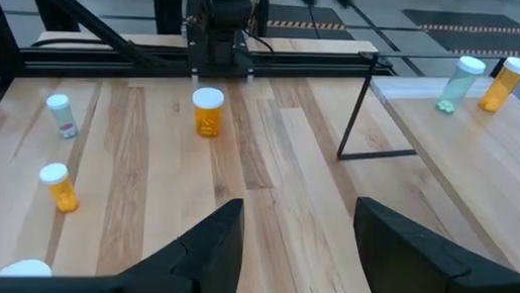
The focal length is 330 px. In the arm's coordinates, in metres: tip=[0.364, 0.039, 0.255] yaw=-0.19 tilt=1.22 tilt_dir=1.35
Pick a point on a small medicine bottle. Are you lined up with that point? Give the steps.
Small medicine bottle: pixel (471, 67)
Where the gripper would land if it went straight down: below the image
Error right in the image ≈ 0.209 m
Error up in the image ≈ 0.256 m
Image right, in the arm's axes = (cos(yaw), sin(yaw)) = (cos(-0.19), sin(-0.19)) = (0.982, -0.189)
Image up, in the arm's axes = (-sin(yaw), cos(yaw)) = (0.189, 0.982)
Move = error right × image right + error up × image up = 0.209 × (0.982, -0.189) + 0.256 × (0.189, 0.982) = (0.254, 0.212) m
Goal = tip + move = (0.364, 0.039) + (0.254, 0.212) = (0.618, 0.251) m
Distance to move = √(0.254² + 0.212²) = 0.331 m
Lined up (within 0.02 m)? 0.331 ≥ 0.02, so no
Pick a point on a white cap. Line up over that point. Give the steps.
White cap: pixel (208, 97)
Where the gripper would land if it went straight down: below the image
Error right in the image ≈ -0.088 m
Error up in the image ≈ 0.356 m
Image right, in the arm's axes = (cos(yaw), sin(yaw)) = (cos(-0.19), sin(-0.19)) = (0.982, -0.189)
Image up, in the arm's axes = (-sin(yaw), cos(yaw)) = (0.189, 0.982)
Move = error right × image right + error up × image up = -0.088 × (0.982, -0.189) + 0.356 × (0.189, 0.982) = (-0.019, 0.366) m
Goal = tip + move = (0.364, 0.039) + (-0.019, 0.366) = (0.345, 0.405) m
Distance to move = √((-0.019)² + 0.366²) = 0.366 m
Lined up already (within 0.02 m)? 0.366 ≥ 0.02, so no
